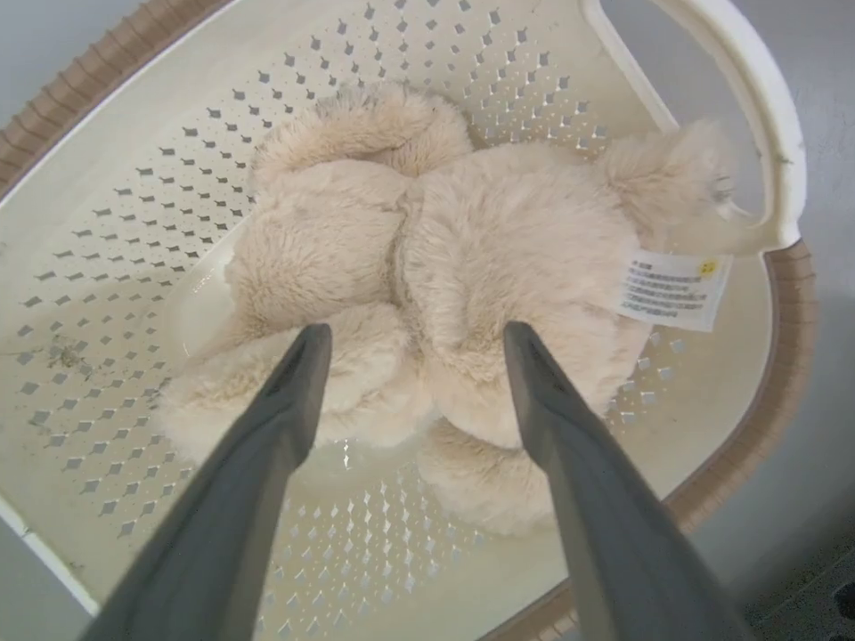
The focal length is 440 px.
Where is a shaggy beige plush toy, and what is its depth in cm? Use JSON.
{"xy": [465, 266], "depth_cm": 16.4}
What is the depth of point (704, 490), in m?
0.149
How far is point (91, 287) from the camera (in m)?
0.211
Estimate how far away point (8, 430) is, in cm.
16.5
